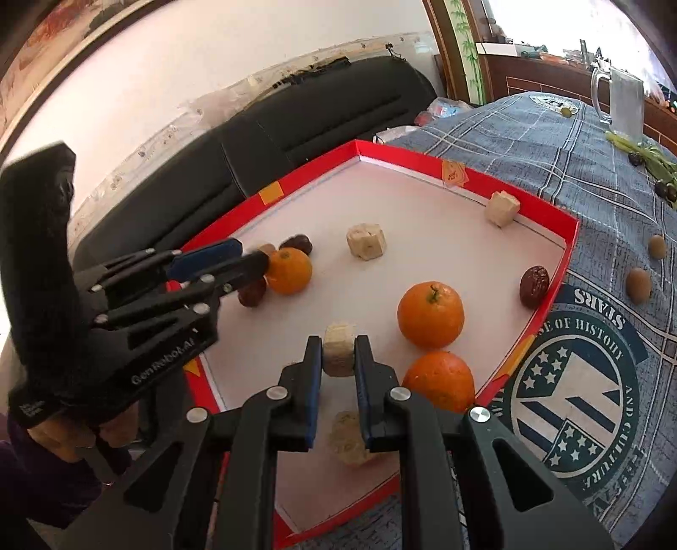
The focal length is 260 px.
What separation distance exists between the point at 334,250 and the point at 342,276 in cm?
3.0

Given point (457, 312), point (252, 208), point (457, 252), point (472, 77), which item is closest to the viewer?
point (457, 312)

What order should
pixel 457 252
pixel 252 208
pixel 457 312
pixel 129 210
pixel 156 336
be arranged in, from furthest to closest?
pixel 129 210, pixel 252 208, pixel 457 252, pixel 457 312, pixel 156 336

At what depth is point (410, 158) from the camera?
0.775ft

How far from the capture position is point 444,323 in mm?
112

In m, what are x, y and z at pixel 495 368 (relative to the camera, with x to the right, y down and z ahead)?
(0.084, 0.046, 0.112)

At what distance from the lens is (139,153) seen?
0.75m

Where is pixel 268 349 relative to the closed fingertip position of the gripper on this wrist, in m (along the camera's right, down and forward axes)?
(-0.044, 0.008, 0.030)

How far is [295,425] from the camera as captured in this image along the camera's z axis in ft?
0.22

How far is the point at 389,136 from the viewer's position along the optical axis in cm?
78.5

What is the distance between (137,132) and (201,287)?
1.12 m

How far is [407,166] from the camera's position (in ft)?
0.80

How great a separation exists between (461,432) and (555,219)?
0.17 meters

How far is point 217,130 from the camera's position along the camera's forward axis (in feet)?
2.50

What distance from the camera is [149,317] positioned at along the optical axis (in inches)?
3.66

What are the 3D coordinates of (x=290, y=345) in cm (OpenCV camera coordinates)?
(-2.8, 4.1, 15.7)

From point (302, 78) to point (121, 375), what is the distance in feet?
3.89

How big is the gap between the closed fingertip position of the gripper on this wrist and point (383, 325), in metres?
0.04

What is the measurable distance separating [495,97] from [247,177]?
4.009 ft

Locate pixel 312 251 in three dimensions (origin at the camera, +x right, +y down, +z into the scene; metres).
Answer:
(-0.019, -0.023, 0.209)

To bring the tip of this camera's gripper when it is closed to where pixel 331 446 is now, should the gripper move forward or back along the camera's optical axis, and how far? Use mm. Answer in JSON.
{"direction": "back", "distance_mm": 39}

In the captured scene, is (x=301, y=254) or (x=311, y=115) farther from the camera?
(x=311, y=115)

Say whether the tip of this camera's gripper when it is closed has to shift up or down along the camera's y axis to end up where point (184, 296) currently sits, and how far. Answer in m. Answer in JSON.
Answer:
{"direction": "up", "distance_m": 0.029}

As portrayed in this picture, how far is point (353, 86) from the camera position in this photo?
2.781ft

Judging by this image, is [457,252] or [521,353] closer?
[521,353]

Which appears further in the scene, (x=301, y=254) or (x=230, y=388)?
(x=301, y=254)

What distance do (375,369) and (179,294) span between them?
91 millimetres
